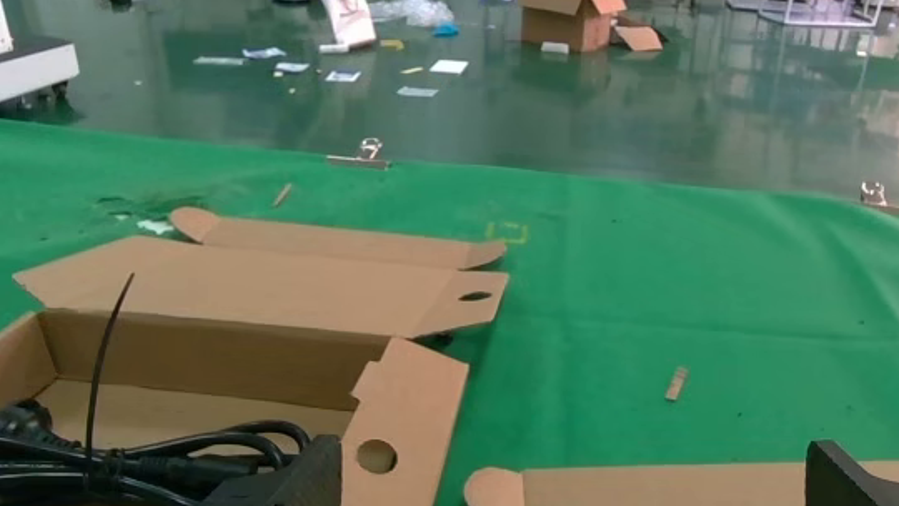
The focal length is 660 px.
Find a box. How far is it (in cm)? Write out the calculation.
Position in the image: (573, 17)
Edges: (523, 14), (609, 21)
Size in the image = √((609 - 523)² + (21 - 14)²) = 86 px
Actual size ≈ 56.2 cm
Depth = focal length · actual size / size in the image = 660 · 56.2 / 86 = 431.3 cm
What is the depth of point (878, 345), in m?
0.50
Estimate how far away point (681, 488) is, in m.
0.38
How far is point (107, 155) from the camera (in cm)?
73.0
